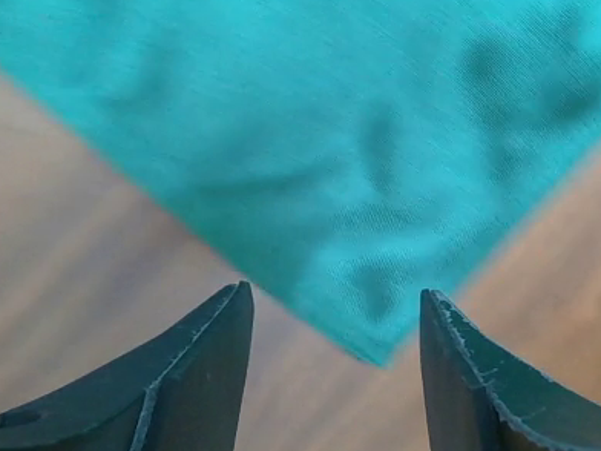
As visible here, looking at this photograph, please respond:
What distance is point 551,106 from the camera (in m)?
0.190

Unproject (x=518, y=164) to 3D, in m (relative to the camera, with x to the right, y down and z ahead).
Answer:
(0.075, -0.021, 0.197)

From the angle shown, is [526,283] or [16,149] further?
[526,283]

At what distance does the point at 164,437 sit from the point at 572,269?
0.576 feet

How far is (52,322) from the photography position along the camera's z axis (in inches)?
8.19

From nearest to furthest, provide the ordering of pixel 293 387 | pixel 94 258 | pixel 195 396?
1. pixel 195 396
2. pixel 94 258
3. pixel 293 387

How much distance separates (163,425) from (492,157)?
14.7 centimetres

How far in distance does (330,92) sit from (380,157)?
0.088ft

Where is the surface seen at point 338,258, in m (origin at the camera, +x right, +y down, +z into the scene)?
(0.013, 0.011, 0.205)

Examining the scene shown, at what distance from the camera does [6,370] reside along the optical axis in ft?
0.699

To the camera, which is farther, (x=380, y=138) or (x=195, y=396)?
(x=380, y=138)

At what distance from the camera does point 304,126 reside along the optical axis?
0.189 metres

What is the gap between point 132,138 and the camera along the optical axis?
0.613 ft

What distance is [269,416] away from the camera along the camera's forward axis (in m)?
0.227

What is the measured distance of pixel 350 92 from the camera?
18.6cm

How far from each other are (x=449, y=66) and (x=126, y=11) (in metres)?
0.098

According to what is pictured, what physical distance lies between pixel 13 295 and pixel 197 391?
0.127m

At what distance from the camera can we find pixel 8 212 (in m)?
0.194

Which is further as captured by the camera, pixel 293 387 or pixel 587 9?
pixel 293 387

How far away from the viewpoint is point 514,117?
19.1cm

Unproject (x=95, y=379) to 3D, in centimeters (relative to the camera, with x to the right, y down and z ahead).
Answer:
(-3.0, 2.3, 9.2)

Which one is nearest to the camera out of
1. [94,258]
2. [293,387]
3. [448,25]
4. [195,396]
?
[195,396]

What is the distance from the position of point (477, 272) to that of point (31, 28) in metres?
0.161
